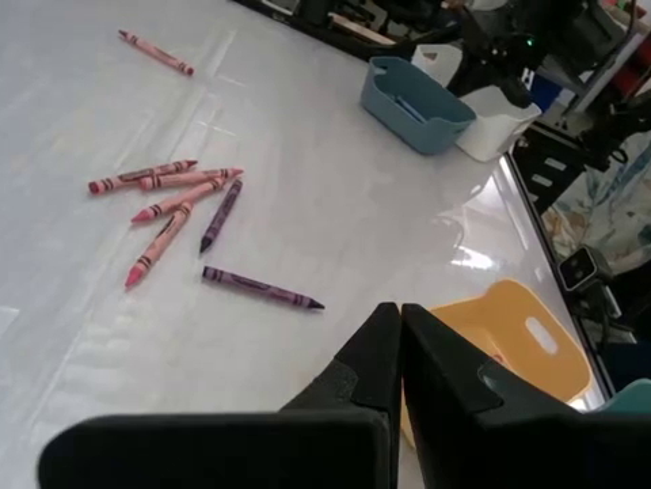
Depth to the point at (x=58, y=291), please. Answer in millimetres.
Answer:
Approx. 265 millimetres.
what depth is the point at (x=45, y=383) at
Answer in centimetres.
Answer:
Approx. 22.7 centimetres.
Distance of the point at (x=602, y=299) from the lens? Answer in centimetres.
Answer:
Approx. 45.0 centimetres.
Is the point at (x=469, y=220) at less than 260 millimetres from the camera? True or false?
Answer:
False.
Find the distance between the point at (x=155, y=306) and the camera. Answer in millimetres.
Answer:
Approx. 285 millimetres.
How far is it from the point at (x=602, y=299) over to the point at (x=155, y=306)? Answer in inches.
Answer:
Approx. 17.3 inches.
